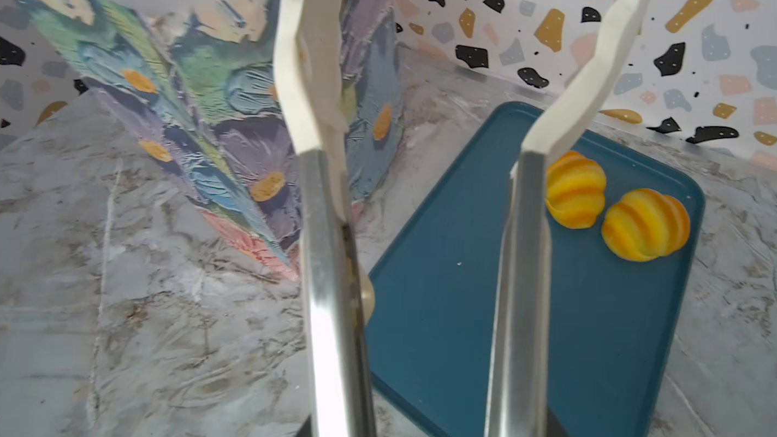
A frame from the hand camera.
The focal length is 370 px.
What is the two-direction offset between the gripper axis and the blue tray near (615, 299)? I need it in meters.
Right: 0.185 meters; down: 0.160 meters

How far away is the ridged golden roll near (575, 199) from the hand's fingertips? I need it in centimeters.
~33.1 centimeters

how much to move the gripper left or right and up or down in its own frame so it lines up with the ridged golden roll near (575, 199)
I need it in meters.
Right: 0.155 meters; down: 0.087 meters

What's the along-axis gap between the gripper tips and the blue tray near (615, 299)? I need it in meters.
~0.218 meters

